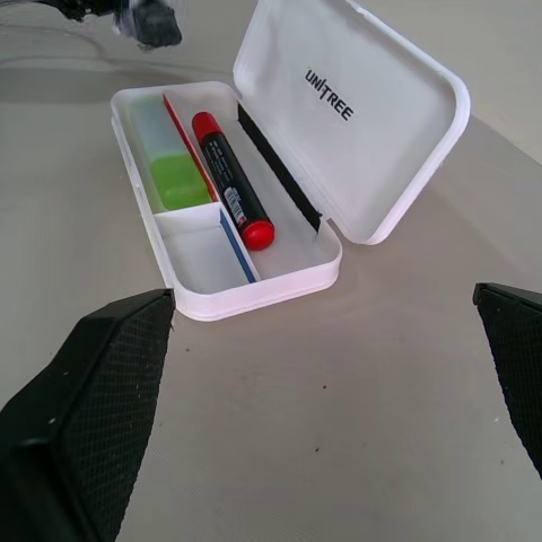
How wide is the red marker at pixel (x=255, y=226), for grasping purposes?
Answer:
0.017 m
